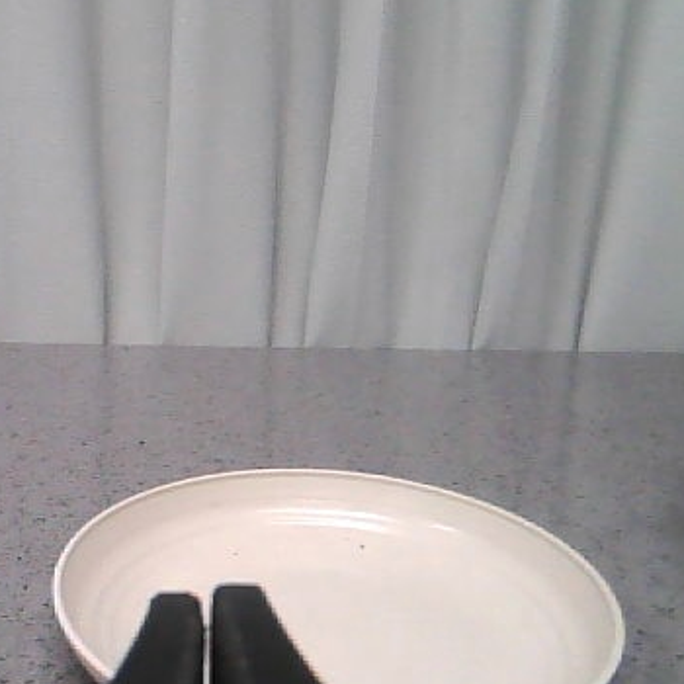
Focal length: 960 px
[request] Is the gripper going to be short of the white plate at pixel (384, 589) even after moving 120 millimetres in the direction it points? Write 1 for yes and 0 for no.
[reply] 1
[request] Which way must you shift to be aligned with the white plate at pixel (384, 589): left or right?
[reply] The answer is right.
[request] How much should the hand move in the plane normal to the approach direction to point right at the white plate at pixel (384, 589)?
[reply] The gripper should go 76 millimetres to the right and 133 millimetres down.
